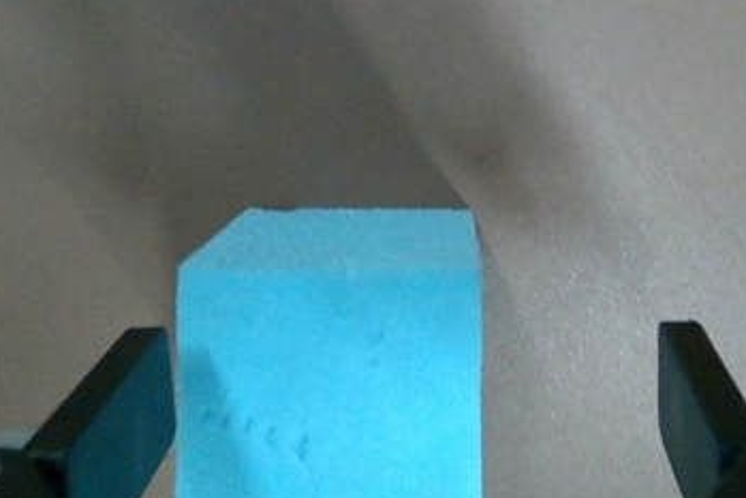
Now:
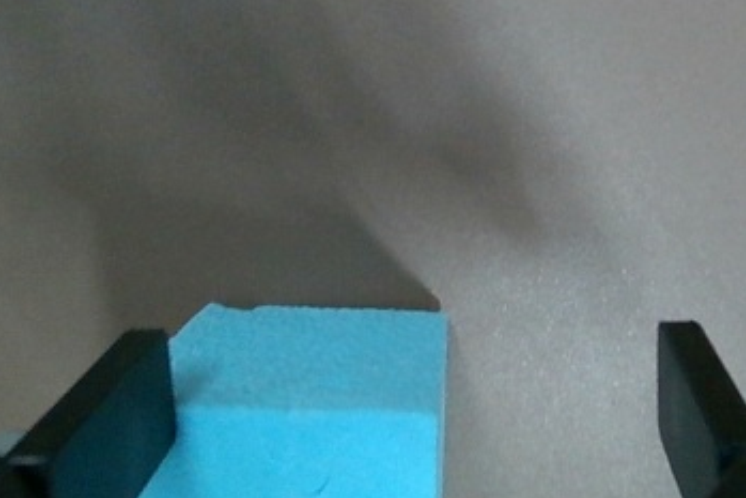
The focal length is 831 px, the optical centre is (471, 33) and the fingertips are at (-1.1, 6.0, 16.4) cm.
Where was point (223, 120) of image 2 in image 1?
[258, 92]
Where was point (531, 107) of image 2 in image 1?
[547, 72]
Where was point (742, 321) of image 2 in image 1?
out of view
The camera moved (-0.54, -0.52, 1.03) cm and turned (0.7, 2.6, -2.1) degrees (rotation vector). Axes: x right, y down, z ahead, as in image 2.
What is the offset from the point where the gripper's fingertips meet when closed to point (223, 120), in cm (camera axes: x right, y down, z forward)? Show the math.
In image 1: (258, 92)
Lens distortion: small
Without the rotation = (258, 92) rotated by (-0.7, -2.6, 2.1) degrees = (215, 94)
Shift in y = 94 - 120 = -26 px
Pixels from centre = 94 - 33 = 61 px
Depth = (focal length * move down - pixels from centre * move ahead) / shift = (831 * (-0.52) - 61 * 1.03) / (-26) = (-432.12 - 62.83) / (-26) = -494.95 / (-26) = 19.0 cm
Right of the camera = (x - centre x) * depth / focal length = (223 - 471) * 19.0 / 831 = -5.7 cm
Down from the camera = (y - centre y) * depth / focal length = (120 - 33) * 19.0 / 831 = 2.0 cm
From the fingertips = (right, down, depth) - fingertips = (-5.7, 2.0, 19.0) - (-1.1, 6.0, 16.4) = (-4.6, -4.0, 2.6) cm
Is that point where the fingertips would close? no
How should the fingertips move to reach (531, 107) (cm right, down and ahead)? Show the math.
In image 1: (547, 72)
Lens distortion: small
Without the rotation = (547, 72) rotated by (-0.7, -2.6, 2.1) degrees = (507, 84)
Shift in x = 507 - 531 = -24 px
Pixels from centre = 507 - 471 = 36 px
Depth = (focal length * move right - pixels from centre * move ahead) / shift = (831 * (-0.54) - 36 * 1.03) / (-24) = (-448.74 - 37.08) / (-24) = -485.82 / (-24) = 20.2 cm
Right of the camera = (x - centre x) * depth / focal length = (531 - 471) * 20.2 / 831 = 1.5 cm
Down from the camera = (y - centre y) * depth / focal length = (107 - 33) * 20.2 / 831 = 1.8 cm
From the fingertips = (right, down, depth) - fingertips = (1.5, 1.8, 20.2) - (-1.1, 6.0, 16.4) = (2.6, -4.2, 3.8) cm
Is that point where the fingertips would close? no
